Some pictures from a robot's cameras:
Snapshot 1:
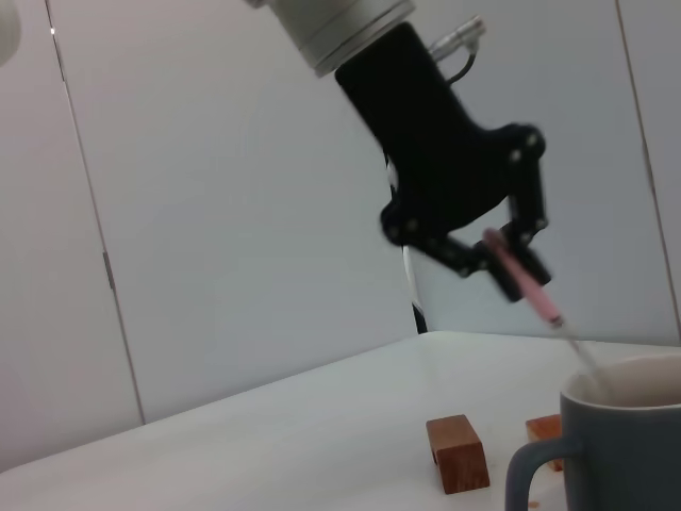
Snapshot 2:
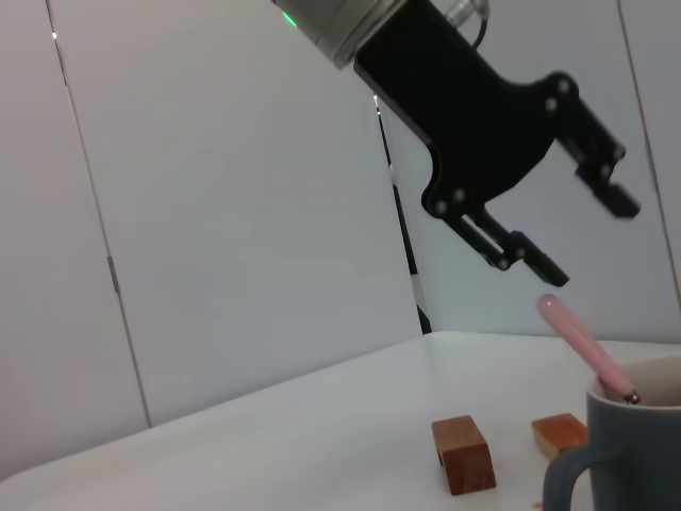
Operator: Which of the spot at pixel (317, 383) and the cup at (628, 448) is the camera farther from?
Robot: the spot at pixel (317, 383)
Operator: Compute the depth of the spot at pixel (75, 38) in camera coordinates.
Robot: 0.791 metres
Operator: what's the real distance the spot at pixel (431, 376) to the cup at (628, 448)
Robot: 0.474 metres
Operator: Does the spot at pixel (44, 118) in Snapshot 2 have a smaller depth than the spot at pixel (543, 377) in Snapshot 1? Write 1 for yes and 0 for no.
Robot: 0
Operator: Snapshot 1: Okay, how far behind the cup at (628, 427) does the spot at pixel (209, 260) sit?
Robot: 0.589 metres
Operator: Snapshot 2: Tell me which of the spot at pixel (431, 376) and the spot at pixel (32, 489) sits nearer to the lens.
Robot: the spot at pixel (32, 489)
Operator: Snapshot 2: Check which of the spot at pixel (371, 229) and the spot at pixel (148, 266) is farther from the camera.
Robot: the spot at pixel (371, 229)
